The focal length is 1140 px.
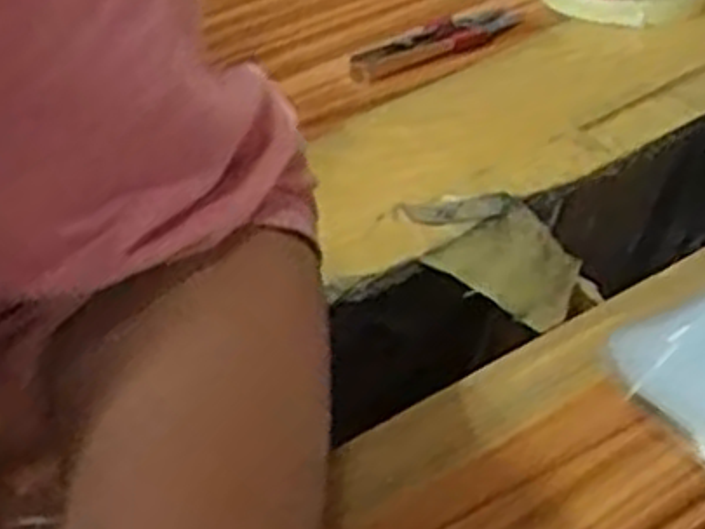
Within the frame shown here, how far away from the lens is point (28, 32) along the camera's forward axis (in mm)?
214

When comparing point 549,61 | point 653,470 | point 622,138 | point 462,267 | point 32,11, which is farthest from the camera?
point 549,61

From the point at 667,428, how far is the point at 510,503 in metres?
0.051

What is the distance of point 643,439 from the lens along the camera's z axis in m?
0.326

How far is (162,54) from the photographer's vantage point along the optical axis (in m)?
0.242

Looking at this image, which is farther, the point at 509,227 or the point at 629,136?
the point at 629,136

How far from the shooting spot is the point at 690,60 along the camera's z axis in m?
0.533

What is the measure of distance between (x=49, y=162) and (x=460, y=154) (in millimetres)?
269

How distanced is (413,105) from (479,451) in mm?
215

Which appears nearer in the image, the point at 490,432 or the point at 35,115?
the point at 35,115

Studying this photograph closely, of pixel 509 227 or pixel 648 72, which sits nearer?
pixel 509 227

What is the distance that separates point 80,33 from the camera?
0.734 feet

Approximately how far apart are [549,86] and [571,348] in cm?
18.8

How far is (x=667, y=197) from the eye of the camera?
57.6 centimetres

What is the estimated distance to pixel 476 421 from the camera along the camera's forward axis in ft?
1.117

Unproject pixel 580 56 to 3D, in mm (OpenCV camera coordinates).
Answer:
(108, -98, 539)

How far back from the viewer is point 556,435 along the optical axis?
1.087 feet

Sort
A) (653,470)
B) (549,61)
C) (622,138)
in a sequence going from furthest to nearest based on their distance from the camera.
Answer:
(549,61), (622,138), (653,470)

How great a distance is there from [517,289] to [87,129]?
8.32 inches

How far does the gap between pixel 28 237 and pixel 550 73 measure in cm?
33.9

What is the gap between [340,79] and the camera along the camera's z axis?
1.732 feet

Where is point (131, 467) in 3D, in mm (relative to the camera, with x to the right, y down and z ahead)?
(-46, 42, 235)

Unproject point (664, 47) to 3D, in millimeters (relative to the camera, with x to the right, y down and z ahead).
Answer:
(146, -102, 535)
